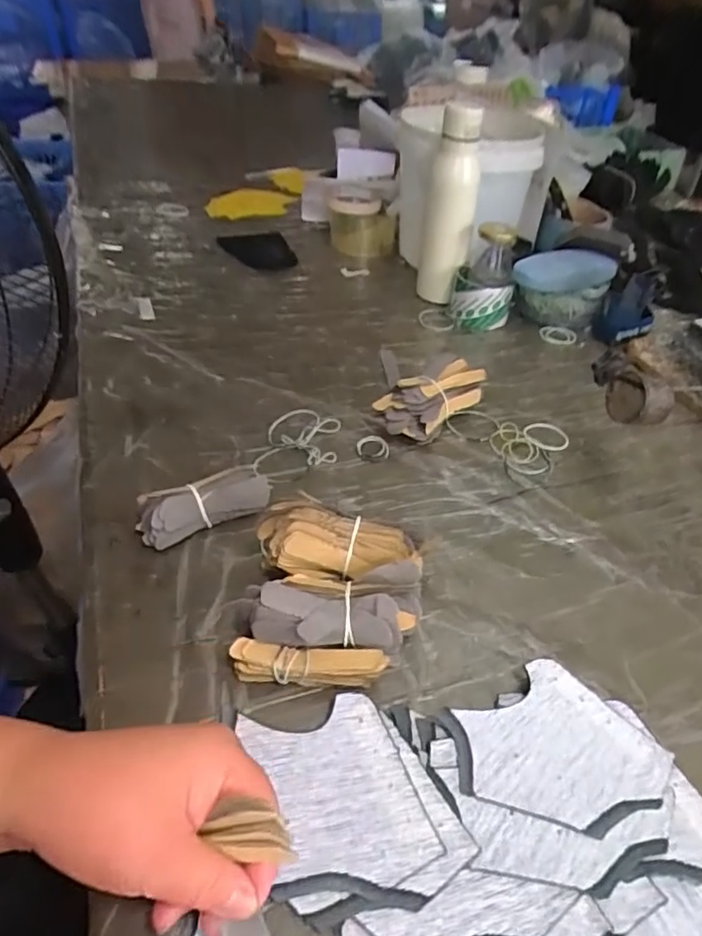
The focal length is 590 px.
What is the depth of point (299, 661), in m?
0.374
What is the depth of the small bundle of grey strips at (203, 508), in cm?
47.2
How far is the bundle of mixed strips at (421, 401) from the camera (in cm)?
61.0
